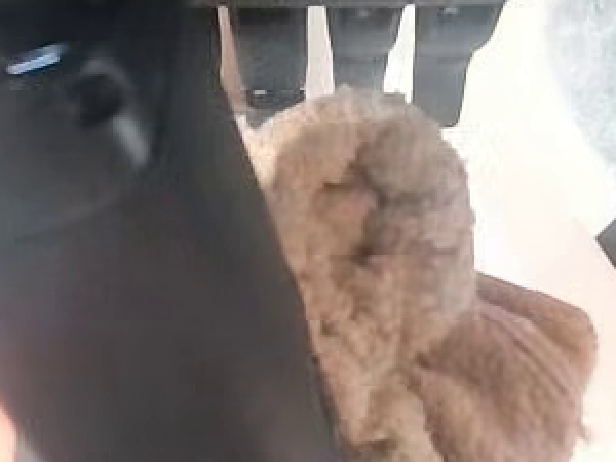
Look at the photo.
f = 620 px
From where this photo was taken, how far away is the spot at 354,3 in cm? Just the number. 7.7
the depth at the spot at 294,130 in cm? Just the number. 8.7
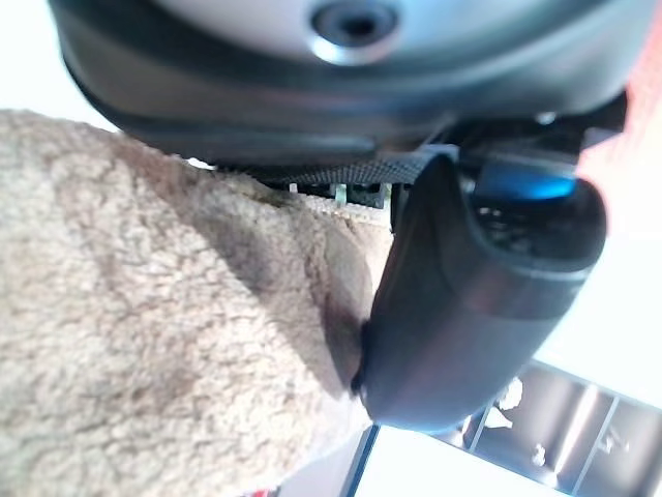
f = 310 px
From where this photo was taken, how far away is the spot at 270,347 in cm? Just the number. 7.7
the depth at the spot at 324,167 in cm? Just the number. 7.5
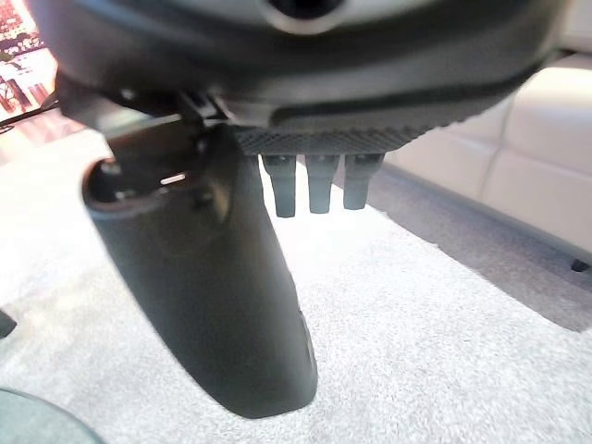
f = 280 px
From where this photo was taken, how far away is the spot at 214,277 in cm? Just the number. 6.7
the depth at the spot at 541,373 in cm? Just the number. 43.7
